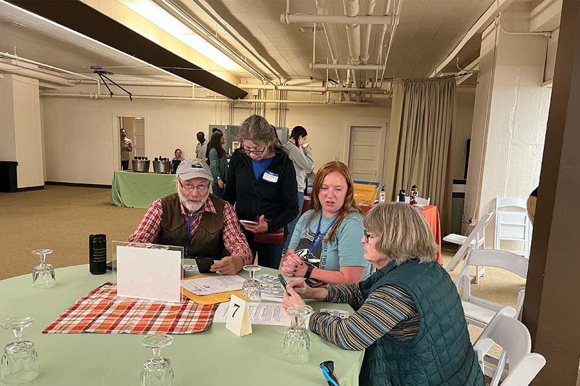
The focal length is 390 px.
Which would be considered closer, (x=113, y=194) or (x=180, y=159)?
(x=113, y=194)

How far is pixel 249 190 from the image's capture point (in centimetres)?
261

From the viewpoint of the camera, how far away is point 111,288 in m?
1.66

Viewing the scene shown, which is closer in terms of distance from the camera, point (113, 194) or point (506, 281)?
point (506, 281)

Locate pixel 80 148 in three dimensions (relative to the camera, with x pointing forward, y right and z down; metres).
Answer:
(11.17, -6.05, -1.28)

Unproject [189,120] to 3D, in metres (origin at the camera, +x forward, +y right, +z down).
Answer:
(10.72, -2.80, -2.01)

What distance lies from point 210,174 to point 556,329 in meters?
1.85

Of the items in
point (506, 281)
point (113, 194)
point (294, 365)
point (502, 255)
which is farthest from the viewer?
point (113, 194)

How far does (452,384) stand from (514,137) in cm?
453

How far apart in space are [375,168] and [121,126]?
7.49 metres

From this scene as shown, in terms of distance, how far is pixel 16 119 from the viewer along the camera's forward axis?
9.38 m

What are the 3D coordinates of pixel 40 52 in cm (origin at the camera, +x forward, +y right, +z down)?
(764, -495, -279)

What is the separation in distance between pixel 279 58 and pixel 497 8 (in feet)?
14.1

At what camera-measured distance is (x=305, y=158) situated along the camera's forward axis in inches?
191

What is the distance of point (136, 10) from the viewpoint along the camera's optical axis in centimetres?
551

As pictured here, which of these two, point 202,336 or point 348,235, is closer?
point 202,336

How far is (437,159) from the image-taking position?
21.0 ft

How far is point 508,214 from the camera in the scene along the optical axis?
4.93m

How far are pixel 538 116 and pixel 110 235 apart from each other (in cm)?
604

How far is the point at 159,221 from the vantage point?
212cm

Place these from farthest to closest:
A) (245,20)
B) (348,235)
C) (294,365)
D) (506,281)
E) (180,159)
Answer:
1. (180,159)
2. (245,20)
3. (506,281)
4. (348,235)
5. (294,365)

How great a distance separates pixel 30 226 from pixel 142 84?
17.7 ft

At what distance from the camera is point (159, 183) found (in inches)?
316
